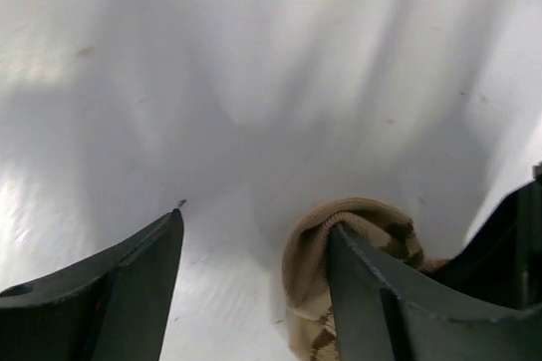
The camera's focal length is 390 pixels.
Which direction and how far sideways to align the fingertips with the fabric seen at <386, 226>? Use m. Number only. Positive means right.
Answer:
0.061
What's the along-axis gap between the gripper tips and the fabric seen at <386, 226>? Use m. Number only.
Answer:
0.018
